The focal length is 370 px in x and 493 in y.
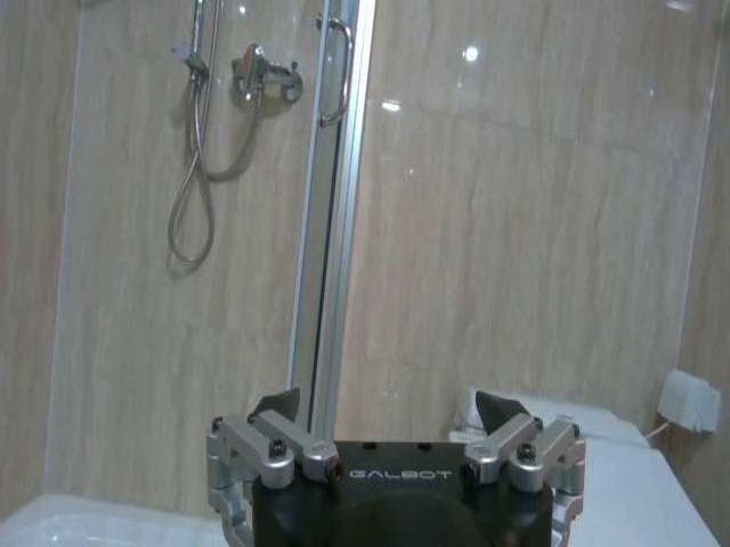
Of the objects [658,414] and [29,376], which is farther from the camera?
[658,414]

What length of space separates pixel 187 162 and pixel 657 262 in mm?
1451

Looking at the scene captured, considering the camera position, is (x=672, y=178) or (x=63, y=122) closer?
(x=63, y=122)

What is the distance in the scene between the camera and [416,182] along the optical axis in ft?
3.713

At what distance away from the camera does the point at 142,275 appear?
108.2 cm

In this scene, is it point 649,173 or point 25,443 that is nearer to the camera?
point 25,443

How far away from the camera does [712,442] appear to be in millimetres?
1015

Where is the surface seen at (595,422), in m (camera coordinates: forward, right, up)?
(0.925, 0.563, -0.283)

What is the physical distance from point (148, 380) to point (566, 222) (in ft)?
4.290

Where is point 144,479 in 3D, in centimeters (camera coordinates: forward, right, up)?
(108.4, -67.0, -45.9)

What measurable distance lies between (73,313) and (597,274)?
1571 mm

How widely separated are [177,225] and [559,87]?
119.9 cm

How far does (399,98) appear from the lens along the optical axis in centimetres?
113.1

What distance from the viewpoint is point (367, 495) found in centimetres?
12.3

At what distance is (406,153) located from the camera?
3.710 ft

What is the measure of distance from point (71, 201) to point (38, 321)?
0.879ft

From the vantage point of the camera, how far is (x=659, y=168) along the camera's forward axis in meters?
1.155

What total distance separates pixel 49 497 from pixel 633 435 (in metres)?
1.583

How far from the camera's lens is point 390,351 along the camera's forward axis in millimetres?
1130

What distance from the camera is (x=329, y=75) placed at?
2.365 feet

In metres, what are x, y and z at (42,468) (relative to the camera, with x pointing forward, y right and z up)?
(1.060, -0.947, -0.427)
